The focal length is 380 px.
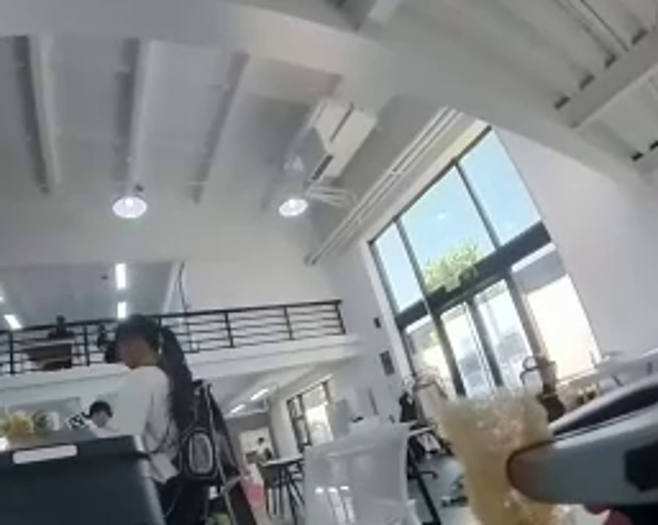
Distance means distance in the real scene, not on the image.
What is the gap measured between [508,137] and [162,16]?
4.83 m

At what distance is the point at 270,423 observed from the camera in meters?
6.89

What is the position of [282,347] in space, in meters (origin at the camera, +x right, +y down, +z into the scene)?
(-0.883, 1.630, 7.244)

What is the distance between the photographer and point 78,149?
5473mm

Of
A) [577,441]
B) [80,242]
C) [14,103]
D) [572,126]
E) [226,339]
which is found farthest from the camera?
[226,339]

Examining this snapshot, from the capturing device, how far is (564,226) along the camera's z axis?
435.8 cm

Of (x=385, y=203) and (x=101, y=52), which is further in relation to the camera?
(x=385, y=203)

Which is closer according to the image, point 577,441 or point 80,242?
point 577,441

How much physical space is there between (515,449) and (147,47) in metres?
5.45

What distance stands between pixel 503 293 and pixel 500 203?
4.159 ft

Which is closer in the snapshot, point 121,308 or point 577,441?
point 577,441

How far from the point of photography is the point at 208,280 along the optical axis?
7006 mm

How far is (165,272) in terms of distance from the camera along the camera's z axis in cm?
700.8

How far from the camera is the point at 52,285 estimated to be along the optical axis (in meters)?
5.79

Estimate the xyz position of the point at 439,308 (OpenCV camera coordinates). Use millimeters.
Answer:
(1844, 737, 6332)

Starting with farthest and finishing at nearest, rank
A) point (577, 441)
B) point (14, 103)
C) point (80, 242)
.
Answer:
point (80, 242)
point (14, 103)
point (577, 441)

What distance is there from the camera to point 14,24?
0.98 meters

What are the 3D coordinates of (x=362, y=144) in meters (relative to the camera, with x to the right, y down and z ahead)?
(0.592, -2.061, 6.746)

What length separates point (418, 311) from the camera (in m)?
6.70

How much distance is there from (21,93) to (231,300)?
4893 mm

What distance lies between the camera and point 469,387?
570.0 cm

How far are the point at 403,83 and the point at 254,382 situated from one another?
250.45 inches

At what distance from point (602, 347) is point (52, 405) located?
781.4cm
